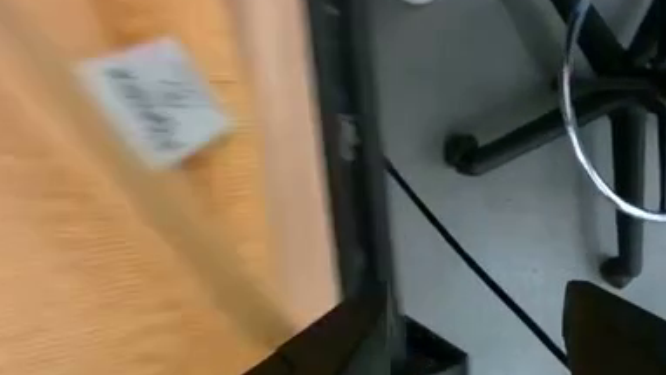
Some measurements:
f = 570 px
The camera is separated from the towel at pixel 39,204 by 15 centimeters.
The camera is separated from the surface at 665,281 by 107 centimeters.
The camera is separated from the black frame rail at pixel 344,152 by 18 centimeters.
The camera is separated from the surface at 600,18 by 86 centimeters.
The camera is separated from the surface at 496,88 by 94 centimeters.
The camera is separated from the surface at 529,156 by 97 centimeters.
